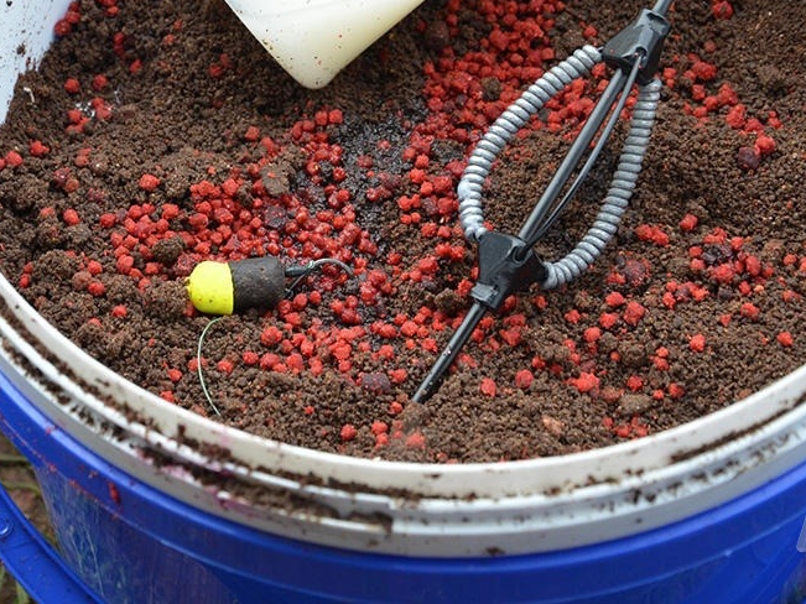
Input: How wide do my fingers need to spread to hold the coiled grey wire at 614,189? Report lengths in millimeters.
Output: 42
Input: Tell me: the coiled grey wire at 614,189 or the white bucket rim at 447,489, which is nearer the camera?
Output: white bucket rim
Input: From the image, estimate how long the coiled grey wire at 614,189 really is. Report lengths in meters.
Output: 0.064
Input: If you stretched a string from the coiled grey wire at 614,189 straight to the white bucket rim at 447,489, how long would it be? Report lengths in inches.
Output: 5.3
